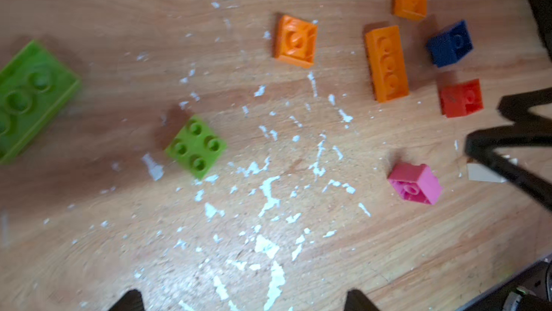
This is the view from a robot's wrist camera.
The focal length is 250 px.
Suppose the left side of the image were blacked out. Would the large green brick at 15,101 be hidden?
A. yes
B. no
-> A
Which thirds line would the large green brick at 15,101 have to cross the centre of the frame to reach: left or right?
A. left
B. right
-> B
